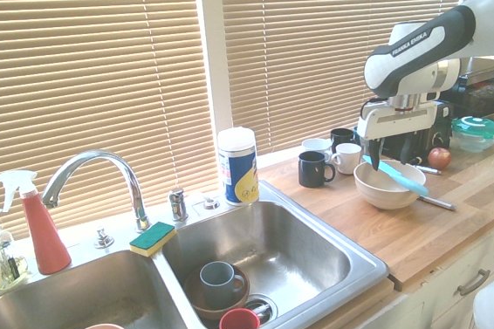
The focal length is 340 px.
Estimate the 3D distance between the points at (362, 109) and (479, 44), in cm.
31.6
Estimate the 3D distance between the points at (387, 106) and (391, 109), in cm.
1.3
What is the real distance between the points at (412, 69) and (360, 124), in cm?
23.7
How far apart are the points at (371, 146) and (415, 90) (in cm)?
21.2
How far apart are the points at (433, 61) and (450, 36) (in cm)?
5.3
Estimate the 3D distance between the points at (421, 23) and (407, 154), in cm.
32.0
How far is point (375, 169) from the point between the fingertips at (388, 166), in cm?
4.8
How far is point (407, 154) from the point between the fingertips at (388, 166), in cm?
5.3
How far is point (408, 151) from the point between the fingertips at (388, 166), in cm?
5.9
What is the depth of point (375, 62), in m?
0.642
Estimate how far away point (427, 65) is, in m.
0.555
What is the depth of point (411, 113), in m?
0.809
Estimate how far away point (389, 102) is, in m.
0.775
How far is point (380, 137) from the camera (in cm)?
81.9
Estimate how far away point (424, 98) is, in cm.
77.6
